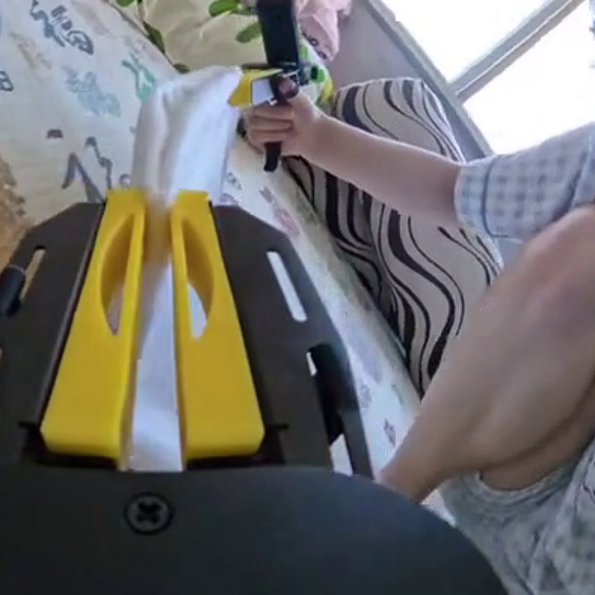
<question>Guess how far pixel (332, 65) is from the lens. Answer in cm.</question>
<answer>119.7</answer>
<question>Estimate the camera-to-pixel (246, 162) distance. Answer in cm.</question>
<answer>80.1</answer>
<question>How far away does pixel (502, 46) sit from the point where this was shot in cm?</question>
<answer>139.6</answer>
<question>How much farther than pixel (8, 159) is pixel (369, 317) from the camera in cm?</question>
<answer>75.6</answer>
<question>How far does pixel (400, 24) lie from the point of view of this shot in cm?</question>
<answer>137.8</answer>
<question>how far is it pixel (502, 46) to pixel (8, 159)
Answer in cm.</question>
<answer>175.1</answer>
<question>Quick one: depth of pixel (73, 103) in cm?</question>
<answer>36.0</answer>
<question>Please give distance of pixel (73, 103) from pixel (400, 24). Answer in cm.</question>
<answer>144.4</answer>
